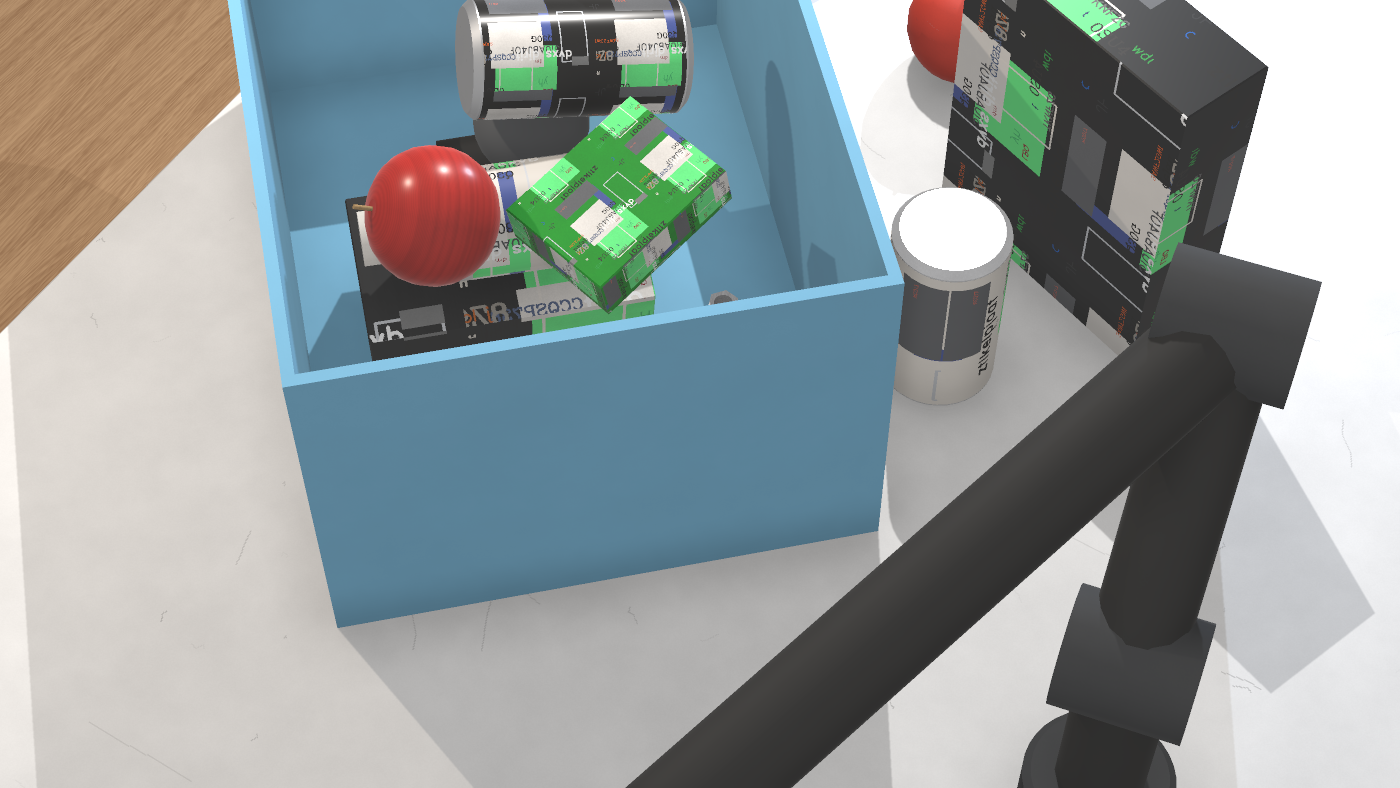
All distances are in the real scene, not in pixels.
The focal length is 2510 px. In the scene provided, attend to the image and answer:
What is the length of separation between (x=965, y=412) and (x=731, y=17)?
0.30 m

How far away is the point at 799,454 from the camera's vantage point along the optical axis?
4.296 ft

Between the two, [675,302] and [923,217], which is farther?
[675,302]

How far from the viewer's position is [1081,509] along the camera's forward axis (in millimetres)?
1067

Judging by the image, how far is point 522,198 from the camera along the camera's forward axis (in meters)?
1.32

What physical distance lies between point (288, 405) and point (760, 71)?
418mm

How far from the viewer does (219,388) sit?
1.44 m

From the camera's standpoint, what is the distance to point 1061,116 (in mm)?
1375

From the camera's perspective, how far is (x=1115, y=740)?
1186 millimetres

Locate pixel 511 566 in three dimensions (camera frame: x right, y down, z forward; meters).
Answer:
(-0.100, 0.092, 1.338)

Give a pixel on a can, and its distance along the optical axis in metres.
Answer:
[572,57], 1.353 metres

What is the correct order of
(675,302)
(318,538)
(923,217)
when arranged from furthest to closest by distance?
1. (675,302)
2. (923,217)
3. (318,538)

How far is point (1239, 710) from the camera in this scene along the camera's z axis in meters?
1.32

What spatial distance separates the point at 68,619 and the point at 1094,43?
0.63m

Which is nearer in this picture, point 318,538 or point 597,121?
point 318,538

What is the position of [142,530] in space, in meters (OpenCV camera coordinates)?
(-0.308, 0.075, 1.387)

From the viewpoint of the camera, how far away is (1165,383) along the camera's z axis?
3.529 ft

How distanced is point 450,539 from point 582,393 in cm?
13.1
